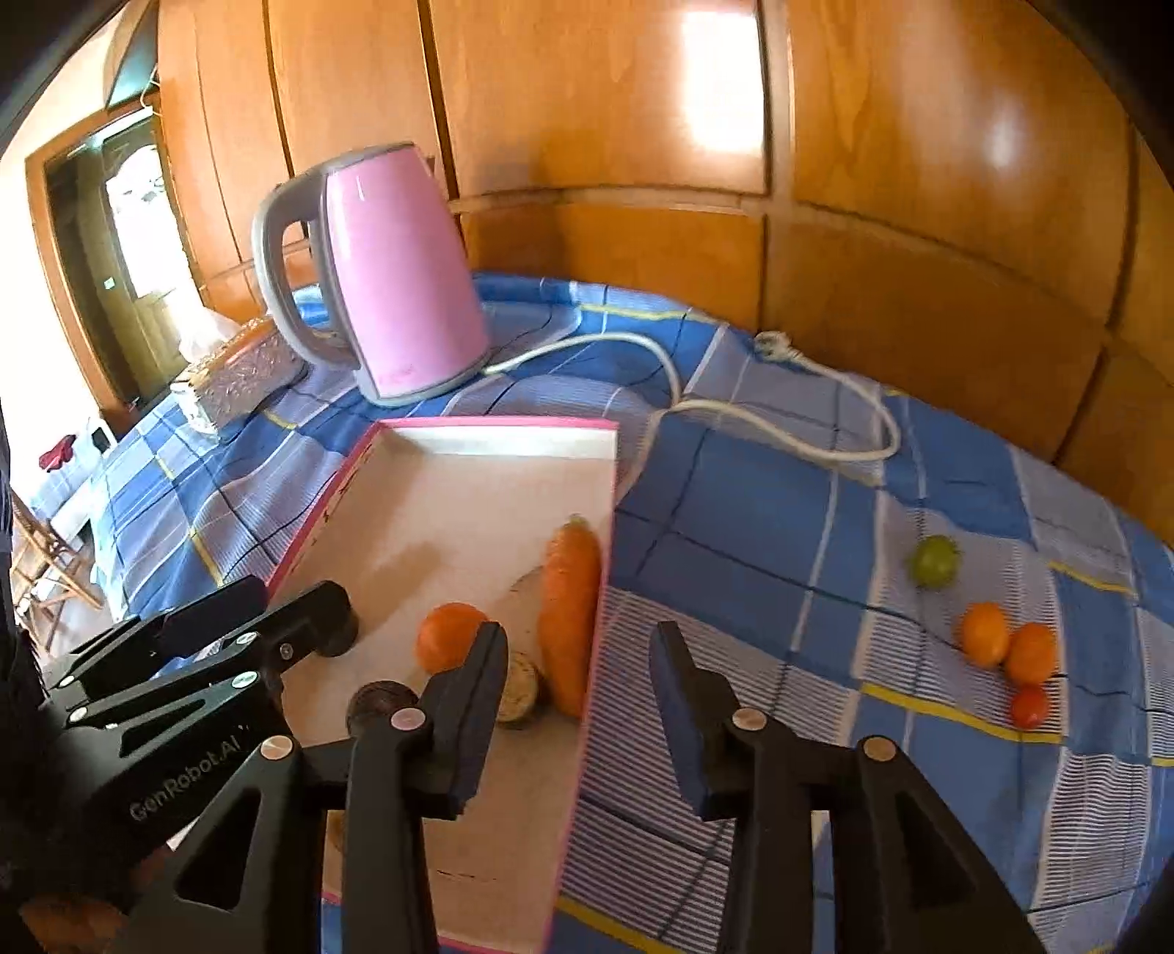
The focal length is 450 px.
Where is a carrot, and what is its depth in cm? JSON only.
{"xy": [572, 564], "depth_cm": 21.7}
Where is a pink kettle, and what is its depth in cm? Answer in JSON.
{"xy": [401, 303], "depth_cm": 33.0}
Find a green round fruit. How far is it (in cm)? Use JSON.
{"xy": [935, 561], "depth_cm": 20.5}
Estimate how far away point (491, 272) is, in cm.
50.0
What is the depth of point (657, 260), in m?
0.410
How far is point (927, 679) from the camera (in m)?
0.178
